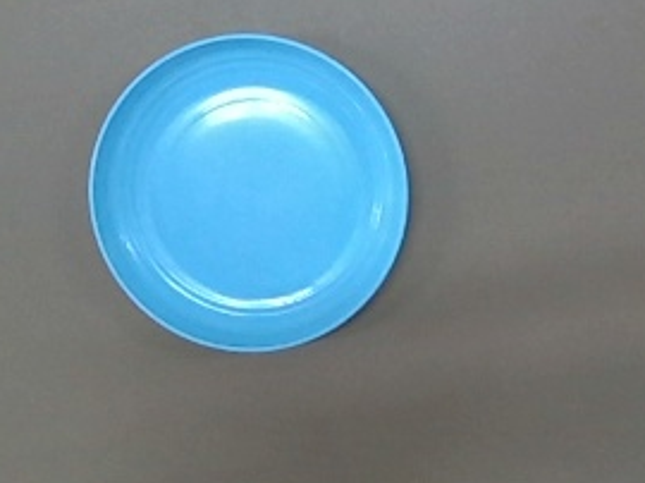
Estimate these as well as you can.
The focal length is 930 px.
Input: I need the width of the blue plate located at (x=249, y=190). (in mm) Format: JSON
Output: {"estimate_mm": 198}
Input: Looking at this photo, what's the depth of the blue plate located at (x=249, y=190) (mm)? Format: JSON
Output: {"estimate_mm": 591}
